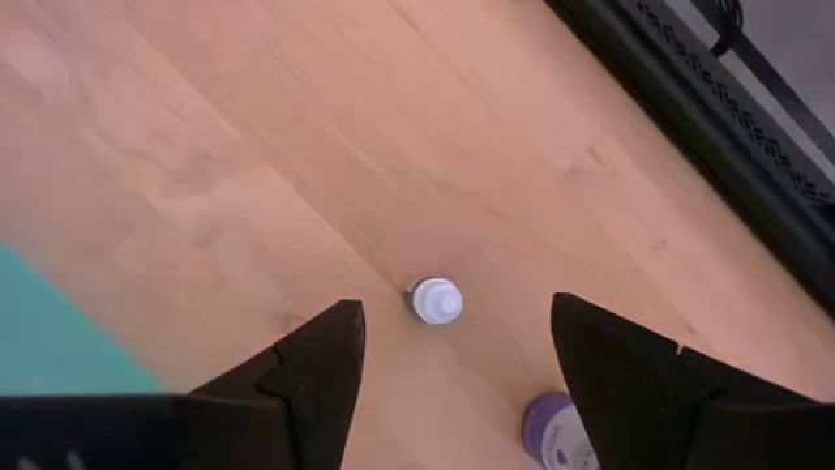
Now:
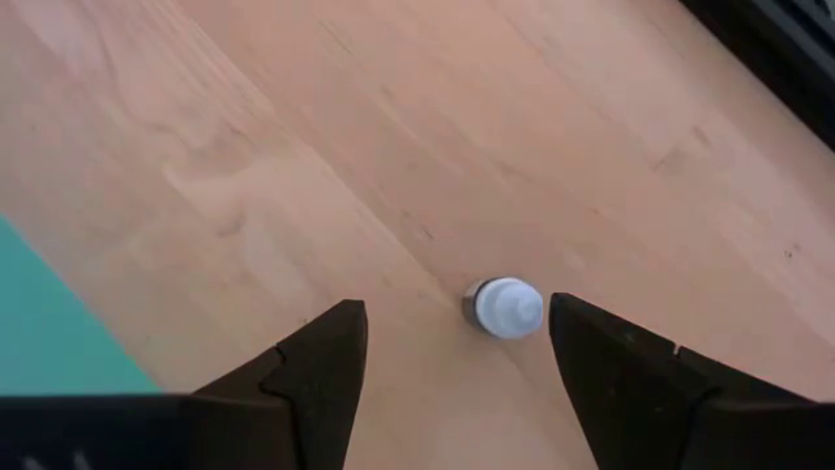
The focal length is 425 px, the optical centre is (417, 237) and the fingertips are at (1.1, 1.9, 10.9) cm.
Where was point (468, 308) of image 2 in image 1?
[408, 301]
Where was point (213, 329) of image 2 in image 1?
[195, 326]
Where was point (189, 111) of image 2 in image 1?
[161, 136]
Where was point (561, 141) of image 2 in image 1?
[484, 160]
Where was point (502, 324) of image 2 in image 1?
[432, 313]
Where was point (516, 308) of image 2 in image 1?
[444, 303]
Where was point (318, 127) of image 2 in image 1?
[279, 149]
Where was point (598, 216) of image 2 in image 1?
[513, 221]
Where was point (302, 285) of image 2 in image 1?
[272, 286]
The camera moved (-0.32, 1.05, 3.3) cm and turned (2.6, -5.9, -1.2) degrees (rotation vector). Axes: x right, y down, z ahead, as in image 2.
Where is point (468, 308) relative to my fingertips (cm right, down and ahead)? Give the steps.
In image 1: (408, 301)
Lens distortion: small
With the camera's turn undone = (408, 301) rotated by (-2.6, 5.9, 1.2) degrees = (450, 321)
Parallax in x = 450 − 468 = -18 px
Pixels from centre = 450 − 417 = 33 px
Depth = (focal length × move right − pixels from centre × move ahead) / parallax = (425 × (-0.32) − 33 × 3.3) / (-18) = (-136 − 108.9) / (-18) = -244.9 / (-18) = 13.6 cm
Right of the camera = (x − centre x) × depth / focal length = (468 − 417) × 13.6 / 425 = 1.6 cm
Down from the camera = (y − centre y) × depth / focal length = (308 − 237) × 13.6 / 425 = 2.3 cm
From the fingertips = (right, down, depth) − fingertips = (1.6, 2.3, 13.6) − (1.1, 1.9, 10.9) = (0.5, 0.4, 2.7) cm
Between the fingers? no
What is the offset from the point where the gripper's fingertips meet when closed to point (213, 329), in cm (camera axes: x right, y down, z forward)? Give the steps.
In image 1: (195, 326)
Lens distortion: small
With the camera's turn undone = (195, 326) rotated by (-2.6, 5.9, 1.2) degrees = (244, 338)
Parallax in x = 244 − 213 = 31 px
Pixels from centre = 244 − 417 = -173 px
Depth = (focal length × move right − pixels from centre × move ahead) / parallax = (425 × (-0.32) − (-173) × 3.3) / 31 = (-136 − (-570.9)) / 31 = 434.9 / 31 = 14.0 cm
Right of the camera = (x − centre x) × depth / focal length = (213 − 417) × 14.0 / 425 = -6.7 cm
Down from the camera = (y − centre y) × depth / focal length = (329 − 237) × 14.0 / 425 = 3.0 cm
From the fingertips = (right, down, depth) − fingertips = (-6.7, 3.0, 14.0) − (1.1, 1.9, 10.9) = (-7.8, 1.1, 3.1) cm
Between the fingers? no
